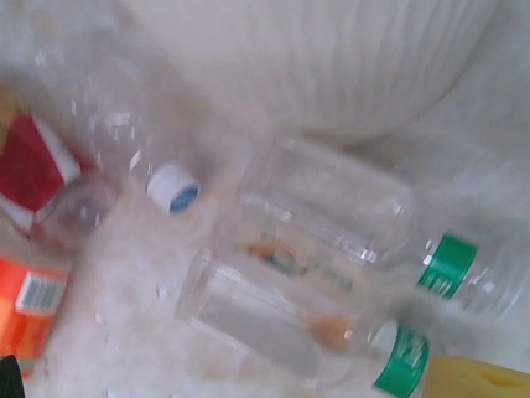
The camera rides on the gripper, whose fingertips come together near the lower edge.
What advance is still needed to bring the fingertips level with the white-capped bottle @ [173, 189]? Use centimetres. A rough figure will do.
About 22cm

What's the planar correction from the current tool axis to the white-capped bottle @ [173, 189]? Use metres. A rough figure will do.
Left by 0.03m and down by 0.06m

